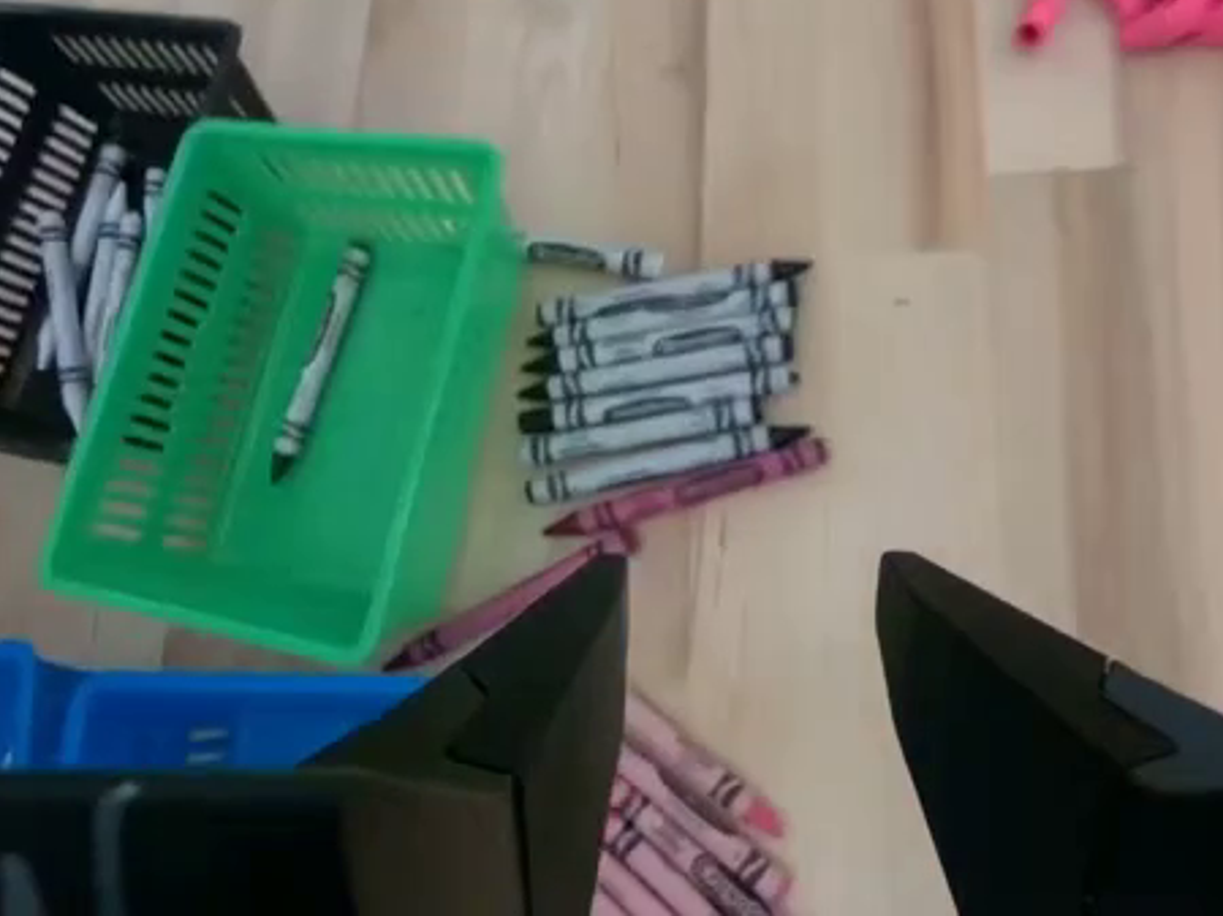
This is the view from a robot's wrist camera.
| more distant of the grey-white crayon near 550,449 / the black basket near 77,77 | the black basket |
